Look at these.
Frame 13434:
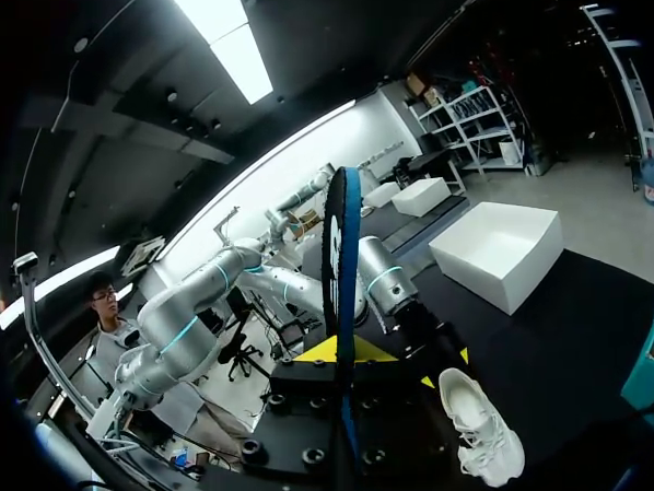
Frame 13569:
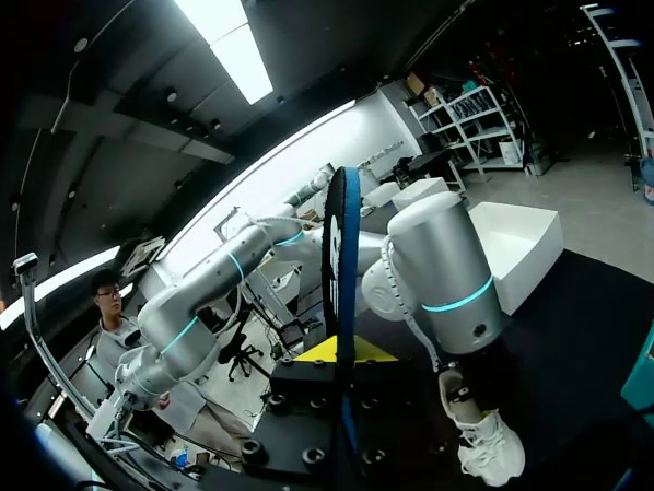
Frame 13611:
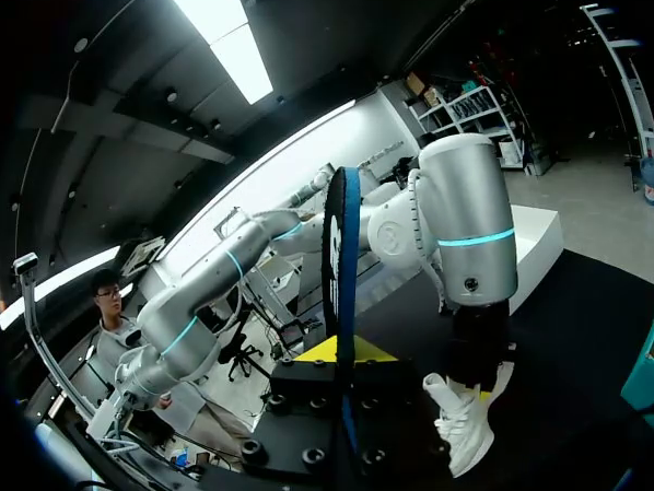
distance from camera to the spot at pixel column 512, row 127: 2.08 meters
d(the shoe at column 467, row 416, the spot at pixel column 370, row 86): 5.54 meters
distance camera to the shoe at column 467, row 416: 0.23 meters
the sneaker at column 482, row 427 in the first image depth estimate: 0.21 meters
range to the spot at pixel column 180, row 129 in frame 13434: 2.24 meters
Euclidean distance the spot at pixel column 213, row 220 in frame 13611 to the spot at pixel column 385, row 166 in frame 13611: 3.92 meters
